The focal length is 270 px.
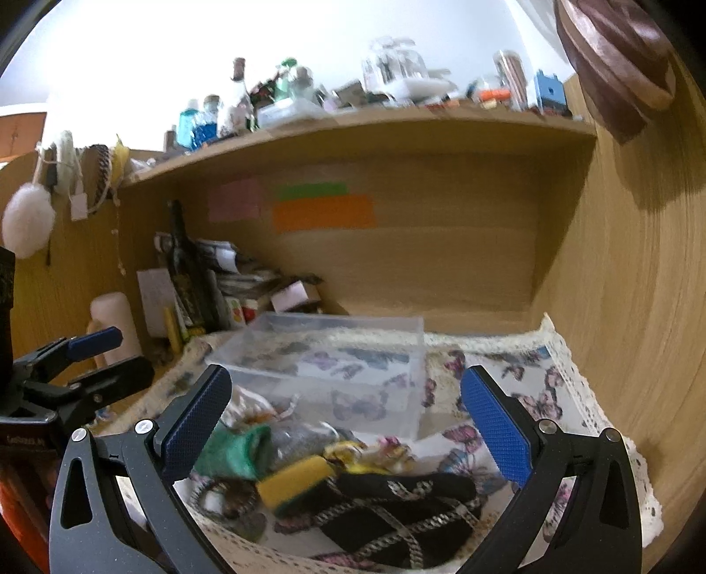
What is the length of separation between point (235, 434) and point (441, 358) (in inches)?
12.12

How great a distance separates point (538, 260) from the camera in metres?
0.411

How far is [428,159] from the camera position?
0.429 metres

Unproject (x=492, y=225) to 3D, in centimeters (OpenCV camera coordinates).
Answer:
(26.7, -12.3, 43.6)

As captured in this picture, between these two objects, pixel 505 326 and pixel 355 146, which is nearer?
pixel 355 146

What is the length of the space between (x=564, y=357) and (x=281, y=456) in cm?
38.9

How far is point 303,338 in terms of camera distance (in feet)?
1.544

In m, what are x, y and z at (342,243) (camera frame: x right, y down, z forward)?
(-0.008, -0.095, 0.520)

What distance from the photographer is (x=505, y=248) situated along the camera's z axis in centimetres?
44.1

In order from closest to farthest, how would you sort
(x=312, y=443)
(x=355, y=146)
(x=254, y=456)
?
(x=254, y=456)
(x=312, y=443)
(x=355, y=146)

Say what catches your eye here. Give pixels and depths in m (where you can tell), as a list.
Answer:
- wooden side wall [627, 309]
- chain [246, 501]
- box [336, 367]: 0.409 m

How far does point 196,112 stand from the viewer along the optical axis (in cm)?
39.8

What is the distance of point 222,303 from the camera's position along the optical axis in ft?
1.554

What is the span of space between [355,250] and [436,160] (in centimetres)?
23.0

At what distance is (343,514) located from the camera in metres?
0.149

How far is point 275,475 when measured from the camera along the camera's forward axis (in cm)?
17.8

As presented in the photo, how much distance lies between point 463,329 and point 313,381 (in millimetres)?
364

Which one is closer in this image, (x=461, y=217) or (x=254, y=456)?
(x=254, y=456)
